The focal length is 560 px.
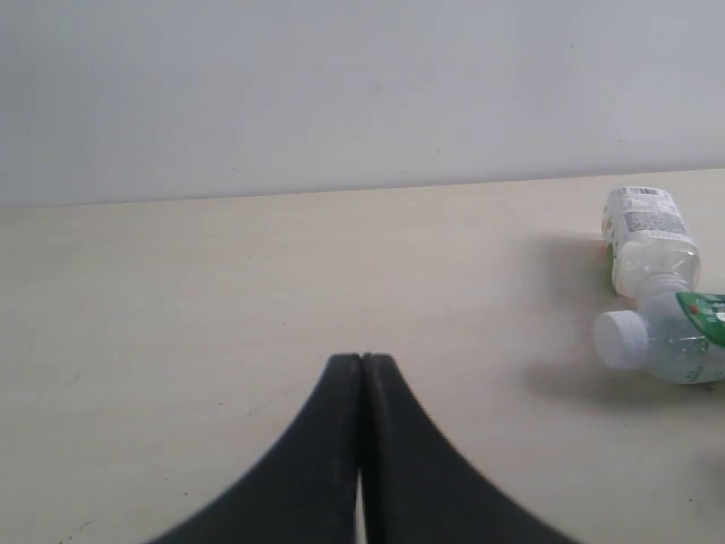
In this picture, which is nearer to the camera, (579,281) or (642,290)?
(642,290)

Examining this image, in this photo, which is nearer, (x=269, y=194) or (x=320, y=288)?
(x=320, y=288)

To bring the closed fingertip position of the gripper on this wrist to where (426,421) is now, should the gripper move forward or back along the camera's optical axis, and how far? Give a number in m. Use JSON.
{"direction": "back", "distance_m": 0.031}

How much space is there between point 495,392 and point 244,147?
0.420 metres

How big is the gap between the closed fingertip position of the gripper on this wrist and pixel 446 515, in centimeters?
5.7

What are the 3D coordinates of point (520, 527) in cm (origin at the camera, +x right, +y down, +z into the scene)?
(1.7, 3.0, 6.1)

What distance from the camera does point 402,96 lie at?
26.13 inches

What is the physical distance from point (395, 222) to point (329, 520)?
22.33 inches

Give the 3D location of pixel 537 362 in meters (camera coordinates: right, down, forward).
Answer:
(0.134, 0.087, 0.424)

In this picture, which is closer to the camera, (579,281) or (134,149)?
(579,281)

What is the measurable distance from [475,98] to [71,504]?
572 millimetres

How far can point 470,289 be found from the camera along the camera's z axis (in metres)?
0.508

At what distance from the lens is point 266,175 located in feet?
2.257

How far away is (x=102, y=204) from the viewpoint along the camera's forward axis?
0.667 metres

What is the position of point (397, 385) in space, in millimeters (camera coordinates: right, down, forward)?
(7, 25, 100)

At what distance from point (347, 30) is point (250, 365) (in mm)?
387

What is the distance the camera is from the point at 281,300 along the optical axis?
1.619ft

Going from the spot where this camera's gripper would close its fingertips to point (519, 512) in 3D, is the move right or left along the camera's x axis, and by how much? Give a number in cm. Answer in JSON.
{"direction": "right", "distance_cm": 1.7}

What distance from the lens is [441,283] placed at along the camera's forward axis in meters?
0.517

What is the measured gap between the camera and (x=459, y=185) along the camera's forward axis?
2.343 feet

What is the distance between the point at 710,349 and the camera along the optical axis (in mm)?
370

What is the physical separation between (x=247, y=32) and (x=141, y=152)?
18.6cm

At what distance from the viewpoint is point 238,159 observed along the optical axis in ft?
2.205

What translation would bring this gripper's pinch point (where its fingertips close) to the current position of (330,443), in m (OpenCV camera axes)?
(-0.006, -0.003, -0.039)

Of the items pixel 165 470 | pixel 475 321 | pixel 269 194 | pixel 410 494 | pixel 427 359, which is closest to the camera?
pixel 410 494

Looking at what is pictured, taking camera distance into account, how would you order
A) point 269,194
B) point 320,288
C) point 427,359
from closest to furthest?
point 427,359
point 320,288
point 269,194

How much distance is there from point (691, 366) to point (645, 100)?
456mm
